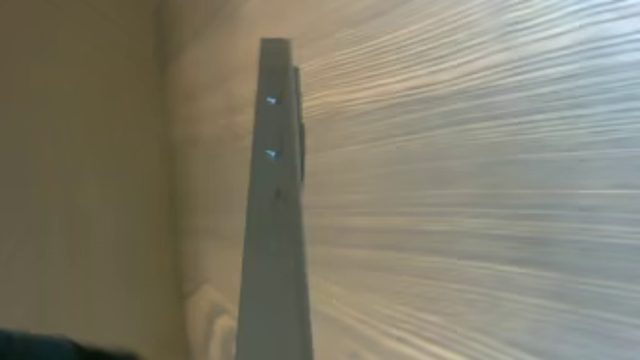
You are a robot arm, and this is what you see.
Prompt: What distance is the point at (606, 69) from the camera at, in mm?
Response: 232 millimetres

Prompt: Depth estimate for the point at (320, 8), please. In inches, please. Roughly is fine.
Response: 16 inches

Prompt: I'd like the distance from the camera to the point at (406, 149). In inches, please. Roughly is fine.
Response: 14 inches

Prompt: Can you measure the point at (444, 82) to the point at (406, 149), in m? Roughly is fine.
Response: 0.05 metres

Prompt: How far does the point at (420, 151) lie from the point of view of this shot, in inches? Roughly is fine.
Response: 13 inches

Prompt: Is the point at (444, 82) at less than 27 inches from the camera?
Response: yes

